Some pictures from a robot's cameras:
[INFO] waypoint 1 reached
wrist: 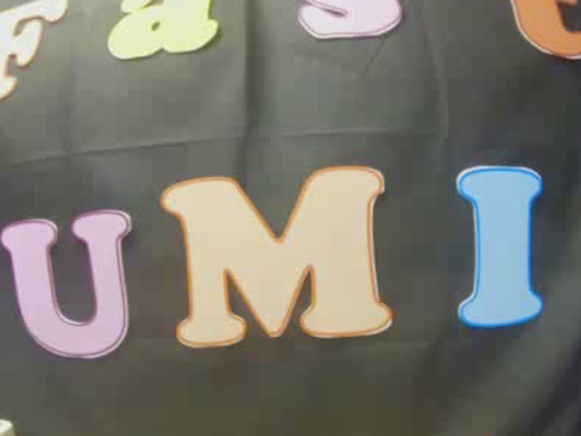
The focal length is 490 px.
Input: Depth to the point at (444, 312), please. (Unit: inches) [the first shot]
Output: 30 inches
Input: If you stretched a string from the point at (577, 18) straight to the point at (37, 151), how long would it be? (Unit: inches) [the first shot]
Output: 45 inches
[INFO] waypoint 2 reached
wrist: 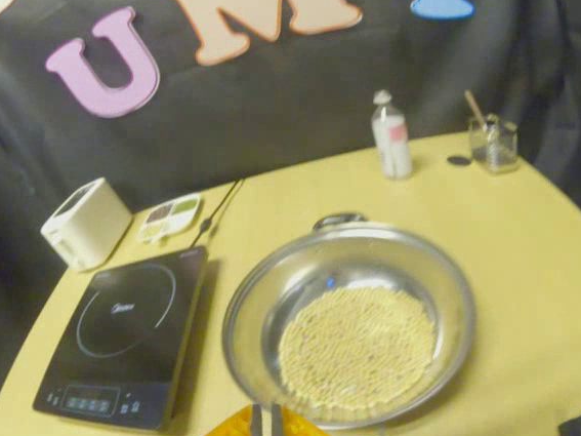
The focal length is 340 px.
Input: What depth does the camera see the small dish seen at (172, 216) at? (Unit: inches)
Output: 30 inches
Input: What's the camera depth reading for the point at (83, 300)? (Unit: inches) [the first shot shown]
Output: 31 inches
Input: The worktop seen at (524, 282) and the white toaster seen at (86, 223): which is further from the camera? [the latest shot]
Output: the white toaster
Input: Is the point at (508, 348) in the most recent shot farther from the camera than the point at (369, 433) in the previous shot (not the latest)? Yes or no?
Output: no
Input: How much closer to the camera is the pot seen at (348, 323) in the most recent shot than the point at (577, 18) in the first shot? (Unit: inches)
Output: 18 inches
